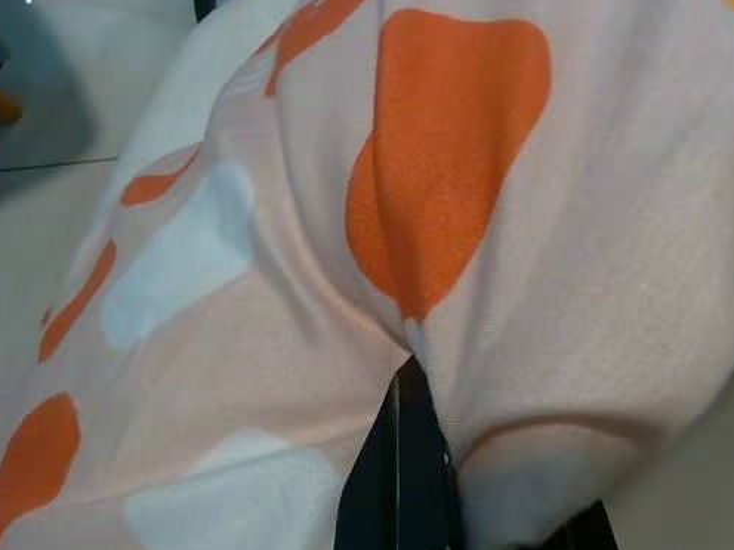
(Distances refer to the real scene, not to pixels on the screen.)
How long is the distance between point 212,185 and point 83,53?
937 mm

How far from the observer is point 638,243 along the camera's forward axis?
0.217 ft

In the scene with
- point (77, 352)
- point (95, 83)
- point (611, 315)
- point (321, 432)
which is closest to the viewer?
point (611, 315)

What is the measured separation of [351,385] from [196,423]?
3.3 cm

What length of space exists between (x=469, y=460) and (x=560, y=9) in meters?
0.069

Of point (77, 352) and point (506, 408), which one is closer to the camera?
point (506, 408)

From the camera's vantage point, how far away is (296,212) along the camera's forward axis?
0.130 meters

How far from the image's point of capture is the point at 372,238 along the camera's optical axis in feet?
0.335

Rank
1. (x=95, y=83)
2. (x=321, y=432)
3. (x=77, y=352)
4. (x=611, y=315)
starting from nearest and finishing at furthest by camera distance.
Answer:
(x=611, y=315) < (x=321, y=432) < (x=77, y=352) < (x=95, y=83)

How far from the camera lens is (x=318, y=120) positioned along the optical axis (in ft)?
0.418

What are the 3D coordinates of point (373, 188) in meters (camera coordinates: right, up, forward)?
(0.001, 0.015, 0.102)

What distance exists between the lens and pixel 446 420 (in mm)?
74

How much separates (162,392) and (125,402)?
11 millimetres

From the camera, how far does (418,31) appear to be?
101 mm

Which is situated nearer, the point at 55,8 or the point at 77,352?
the point at 77,352

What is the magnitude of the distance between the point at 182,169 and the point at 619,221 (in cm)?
14.0

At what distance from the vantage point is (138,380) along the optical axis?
13.3 centimetres

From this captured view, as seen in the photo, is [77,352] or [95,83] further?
[95,83]

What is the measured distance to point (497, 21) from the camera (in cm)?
9.5

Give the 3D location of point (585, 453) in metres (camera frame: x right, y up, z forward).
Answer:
(0.024, -0.019, 0.062)

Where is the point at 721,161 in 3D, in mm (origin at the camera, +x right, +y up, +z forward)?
(42, 13, 67)

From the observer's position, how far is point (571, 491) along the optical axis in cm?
6.3
